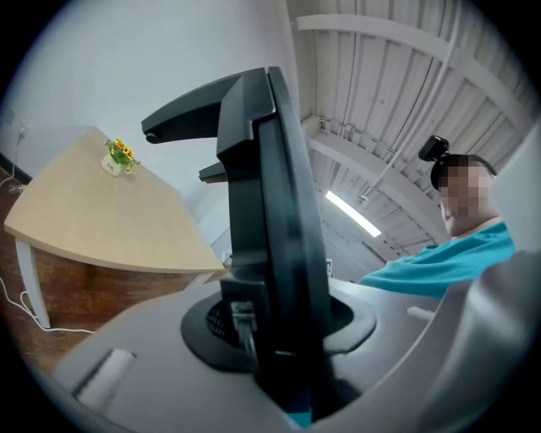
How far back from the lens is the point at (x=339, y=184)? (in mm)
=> ~2392 millimeters
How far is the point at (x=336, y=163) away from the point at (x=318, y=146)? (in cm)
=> ~59.8 centimeters
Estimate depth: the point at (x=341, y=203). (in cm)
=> ~193.2 centimeters
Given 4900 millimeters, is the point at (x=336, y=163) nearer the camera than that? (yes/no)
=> yes
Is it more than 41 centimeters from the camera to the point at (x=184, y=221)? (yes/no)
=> yes
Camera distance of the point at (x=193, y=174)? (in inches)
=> ~44.2 inches
